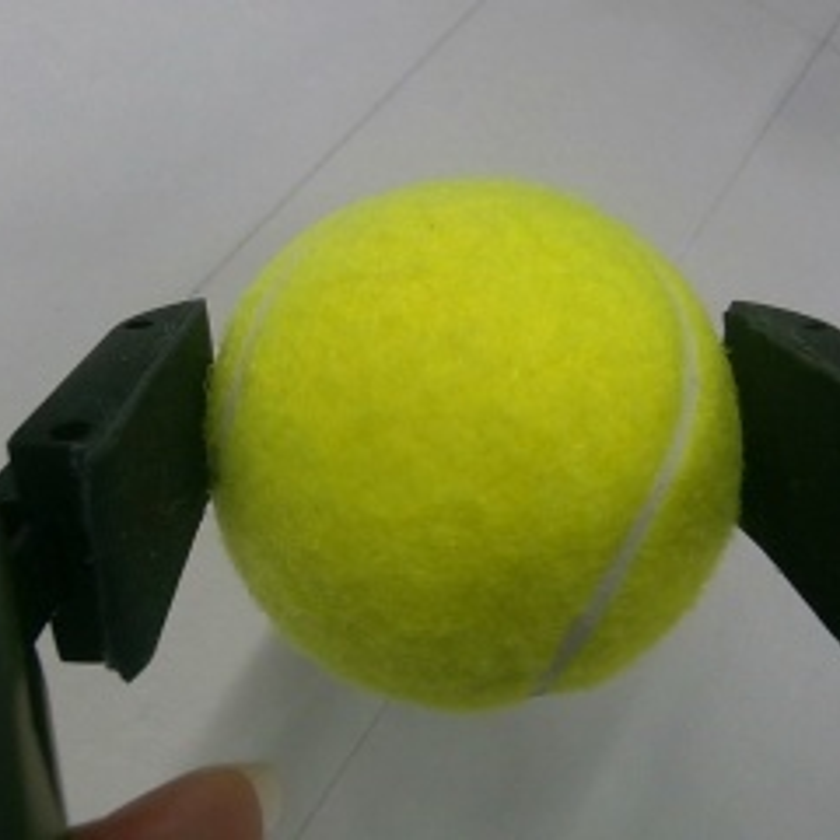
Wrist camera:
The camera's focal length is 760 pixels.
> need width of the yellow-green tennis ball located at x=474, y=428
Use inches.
Approx. 2.7 inches
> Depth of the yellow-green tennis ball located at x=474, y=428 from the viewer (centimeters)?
Approx. 8.3 centimeters
